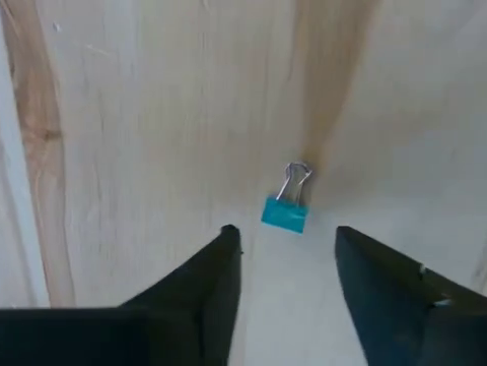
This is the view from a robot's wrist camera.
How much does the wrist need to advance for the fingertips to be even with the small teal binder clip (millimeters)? Around 13 mm forward.
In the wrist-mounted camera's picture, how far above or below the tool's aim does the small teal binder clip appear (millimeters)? Shift 5 mm up to line up.
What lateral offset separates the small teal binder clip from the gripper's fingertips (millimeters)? Estimate: 3 mm to the left.
